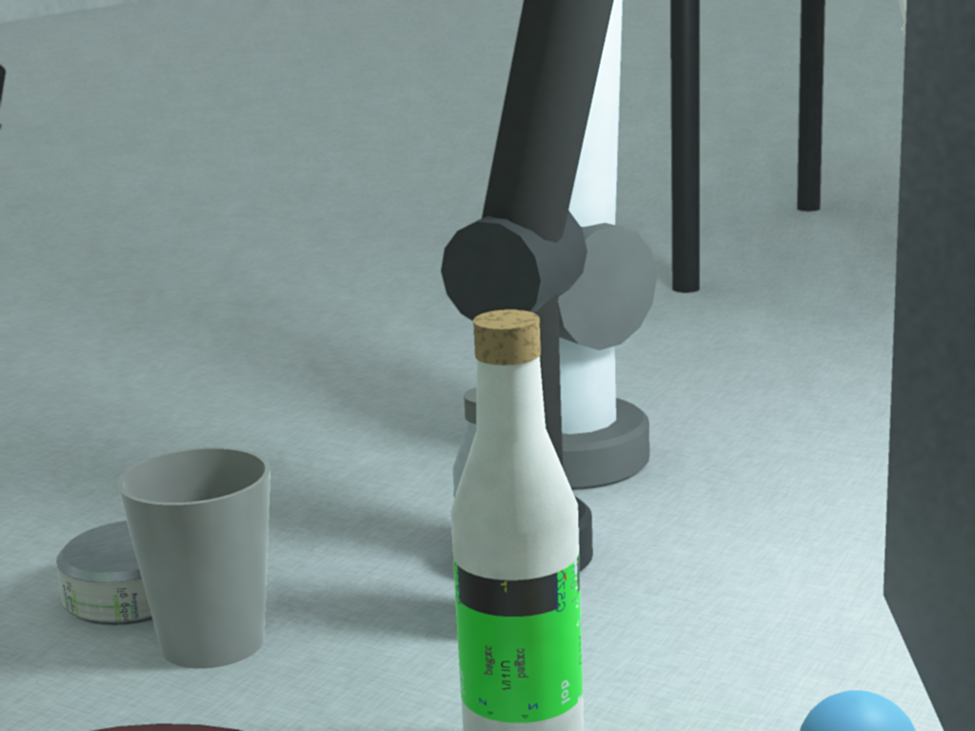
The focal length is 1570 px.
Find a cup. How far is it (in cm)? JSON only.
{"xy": [202, 550], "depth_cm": 85.6}
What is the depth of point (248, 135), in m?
2.565
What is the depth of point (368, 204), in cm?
203.0
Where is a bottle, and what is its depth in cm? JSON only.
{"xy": [515, 547], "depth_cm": 71.5}
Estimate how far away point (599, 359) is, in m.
1.107
